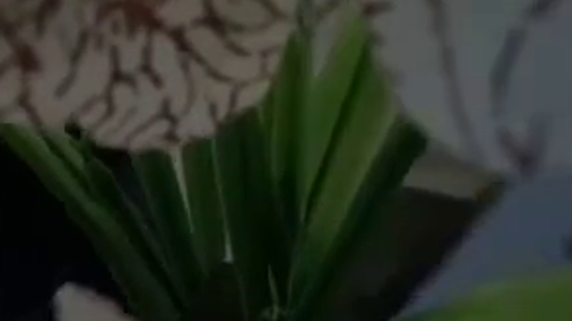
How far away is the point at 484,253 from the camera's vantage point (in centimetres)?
60.2

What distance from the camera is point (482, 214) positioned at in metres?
0.641

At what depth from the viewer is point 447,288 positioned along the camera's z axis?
0.579 meters

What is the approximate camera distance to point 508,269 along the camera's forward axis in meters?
0.580

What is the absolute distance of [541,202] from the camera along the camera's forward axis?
0.633 meters

